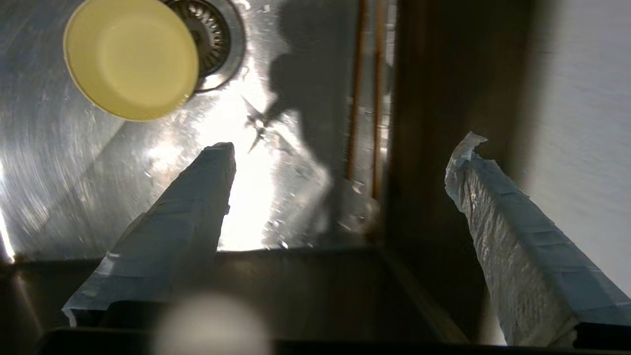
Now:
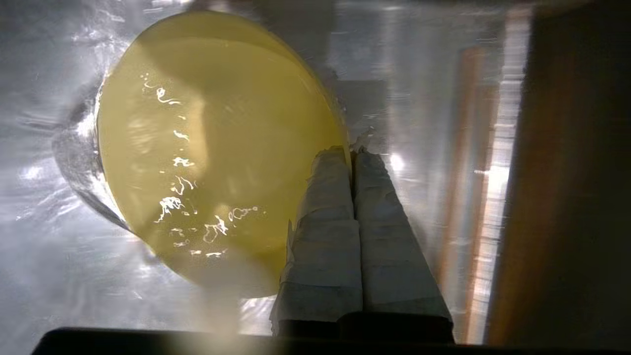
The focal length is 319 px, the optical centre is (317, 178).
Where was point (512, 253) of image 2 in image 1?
[403, 111]
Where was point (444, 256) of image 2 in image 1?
[361, 118]
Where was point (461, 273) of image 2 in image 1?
[374, 132]
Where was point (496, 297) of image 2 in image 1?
[395, 146]
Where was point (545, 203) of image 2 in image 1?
[417, 67]
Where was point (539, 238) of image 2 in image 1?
[415, 93]
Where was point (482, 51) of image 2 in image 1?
out of view
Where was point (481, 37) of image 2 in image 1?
out of view
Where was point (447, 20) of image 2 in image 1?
out of view
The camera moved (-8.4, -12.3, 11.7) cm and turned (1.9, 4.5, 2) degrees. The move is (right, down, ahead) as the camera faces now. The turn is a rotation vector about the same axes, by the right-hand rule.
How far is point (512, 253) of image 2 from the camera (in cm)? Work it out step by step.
In image 1: (403, 111)
Lens distortion: small
Corrected for the turn = (403, 111) rotated by (-1.9, -4.5, -2) degrees = (374, 121)
Parallax in x = 374 - 512 = -138 px
Pixels from centre = 374 - 317 = 57 px
Depth = (focal length * move right - pixels from centre * move ahead) / parallax = (319 * (-8.4) - 57 * 11.7) / (-138) = (-2679.6 - 666.9) / (-138) = -3346.5 / (-138) = 24.2 cm
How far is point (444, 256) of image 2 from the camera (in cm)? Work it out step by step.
In image 1: (361, 118)
Lens distortion: small
Corrected for the turn = (361, 118) rotated by (-1.9, -4.5, -2) degrees = (334, 128)
Parallax in y = 128 - 256 = -128 px
Pixels from centre = 128 - 178 = -50 px
Depth = (focal length * move down - pixels from centre * move ahead) / parallax = (319 * (-12.3) - (-50) * 11.7) / (-128) = (-3923.7 - (-585)) / (-128) = -3338.7 / (-128) = 26.1 cm
